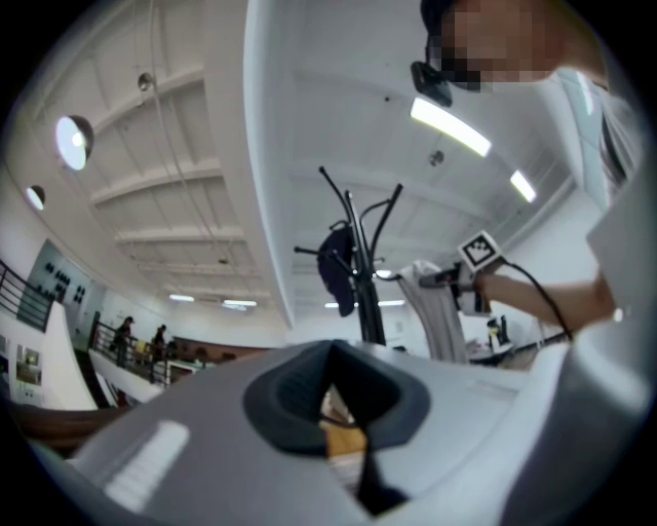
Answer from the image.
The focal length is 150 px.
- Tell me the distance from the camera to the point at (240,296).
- 5.13 metres
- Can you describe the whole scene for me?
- A fisheye view looks up into a bright room with a white beamed ceiling and several lights. A dark coat stand with clothing on it stands in the middle, and a person on the right is holding a device with a black and white marker on it. More people can be seen by a railing in the background on the left.
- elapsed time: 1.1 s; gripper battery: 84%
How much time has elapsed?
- 1.1 s
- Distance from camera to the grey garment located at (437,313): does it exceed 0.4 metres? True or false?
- false
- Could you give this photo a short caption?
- A wide-angle view of a coat stand in a bright, high-ceilinged room with a person close by.
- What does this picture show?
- It shows a fisheye view of an indoor space with a dark coat stand, a person holding a device with a square marker on the right, and people by a railing in the distance.
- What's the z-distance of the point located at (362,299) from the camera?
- 0.36 metres
